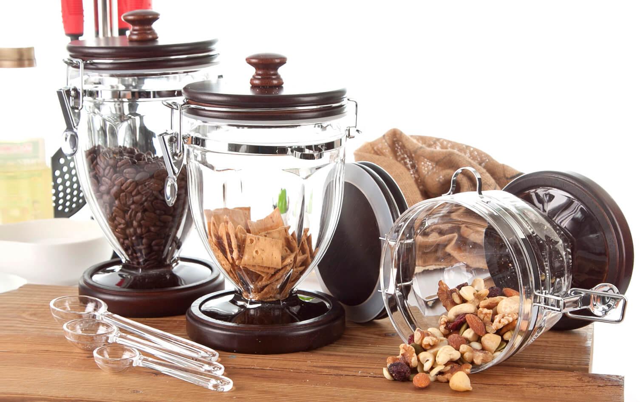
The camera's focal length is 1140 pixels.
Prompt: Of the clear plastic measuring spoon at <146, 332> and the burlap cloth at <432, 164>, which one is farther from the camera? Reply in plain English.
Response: The burlap cloth, by depth.

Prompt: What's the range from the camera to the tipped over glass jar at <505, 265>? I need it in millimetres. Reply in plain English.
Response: The tipped over glass jar at <505, 265> sits about 836 millimeters away.

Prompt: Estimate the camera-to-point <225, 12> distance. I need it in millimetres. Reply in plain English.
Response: 1400 millimeters from the camera.

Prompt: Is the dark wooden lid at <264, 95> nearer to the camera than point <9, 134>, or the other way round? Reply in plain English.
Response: Looks like the dark wooden lid at <264, 95>.

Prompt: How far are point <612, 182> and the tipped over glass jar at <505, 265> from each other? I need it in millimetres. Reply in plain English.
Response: 559 millimeters or so.

